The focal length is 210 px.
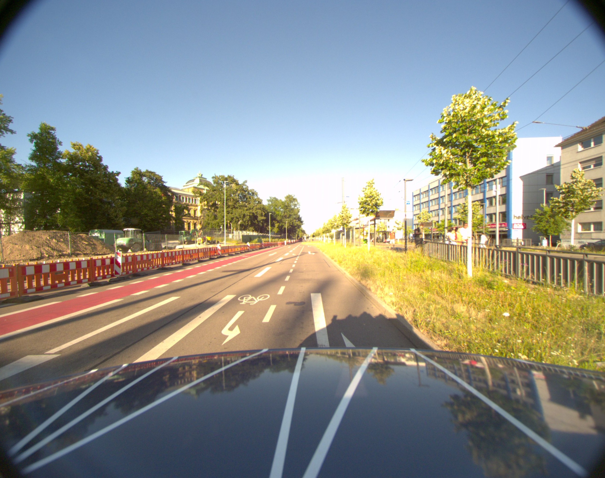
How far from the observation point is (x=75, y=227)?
31260 mm

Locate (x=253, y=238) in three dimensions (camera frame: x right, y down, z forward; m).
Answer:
(-12.57, -0.72, 52.85)

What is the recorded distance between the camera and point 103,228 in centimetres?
3659

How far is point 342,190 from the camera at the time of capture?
2931cm

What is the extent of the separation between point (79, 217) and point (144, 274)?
37.6 meters

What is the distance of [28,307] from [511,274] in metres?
13.9

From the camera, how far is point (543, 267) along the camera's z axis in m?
5.21

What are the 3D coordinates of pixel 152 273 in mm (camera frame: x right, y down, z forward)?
(-8660, 1832, 12158)

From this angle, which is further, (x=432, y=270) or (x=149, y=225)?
(x=149, y=225)

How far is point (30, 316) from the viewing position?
5.28 metres

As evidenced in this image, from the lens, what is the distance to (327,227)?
44936mm

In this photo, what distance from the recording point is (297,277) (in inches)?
364

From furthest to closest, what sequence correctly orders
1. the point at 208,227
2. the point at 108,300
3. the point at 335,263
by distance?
the point at 208,227
the point at 335,263
the point at 108,300

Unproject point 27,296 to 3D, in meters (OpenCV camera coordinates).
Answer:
(-8.48, 1.71, 6.52)

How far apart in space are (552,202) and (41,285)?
30754 mm

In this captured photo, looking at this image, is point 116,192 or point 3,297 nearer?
point 3,297

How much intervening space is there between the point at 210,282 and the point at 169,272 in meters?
5.43

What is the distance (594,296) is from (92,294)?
1367cm

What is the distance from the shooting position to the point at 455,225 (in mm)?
48997

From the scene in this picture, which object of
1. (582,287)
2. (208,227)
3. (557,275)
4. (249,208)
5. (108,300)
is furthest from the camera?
(208,227)

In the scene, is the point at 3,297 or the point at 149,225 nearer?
the point at 3,297

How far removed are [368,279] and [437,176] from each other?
149 inches

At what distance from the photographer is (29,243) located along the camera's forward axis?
1493 cm
